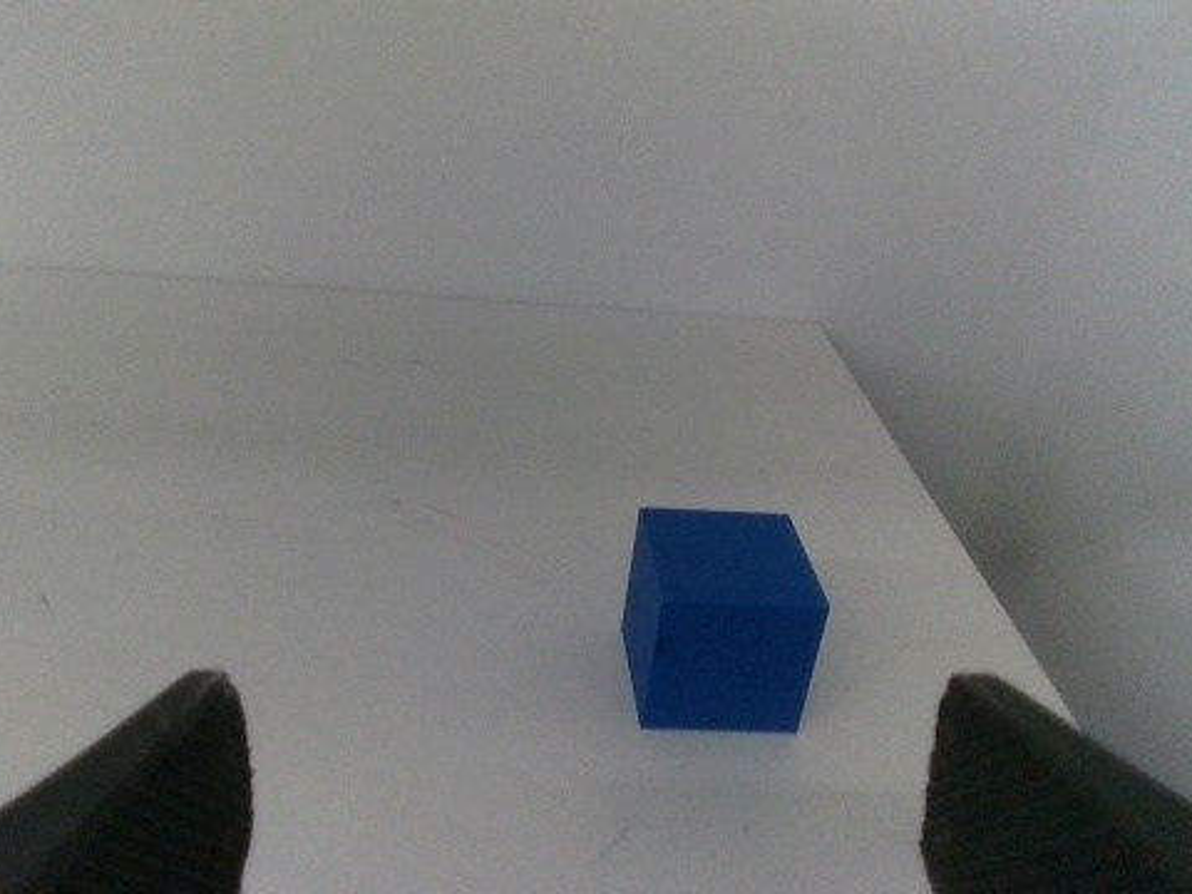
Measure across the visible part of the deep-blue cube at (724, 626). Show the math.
Real size ≈ 6.7 cm
Opposite edges: (719, 728), (730, 512)
Size in pixels = √((730 - 719)² + (728 - 512)²) = 216 px
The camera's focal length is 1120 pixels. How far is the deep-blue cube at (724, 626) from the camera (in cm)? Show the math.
Distance from the camera = focal length × real size / size in pixels = 1120 × 6.7 / 216 = 34.7 cm
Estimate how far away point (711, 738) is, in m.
0.344
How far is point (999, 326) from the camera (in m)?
0.656
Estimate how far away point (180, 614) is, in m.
0.375
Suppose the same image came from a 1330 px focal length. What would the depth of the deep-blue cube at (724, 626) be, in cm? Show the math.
Distance from the camera = focal length × real size / size in pixels = 1330 × 6.7 / 216 = 41.3 cm
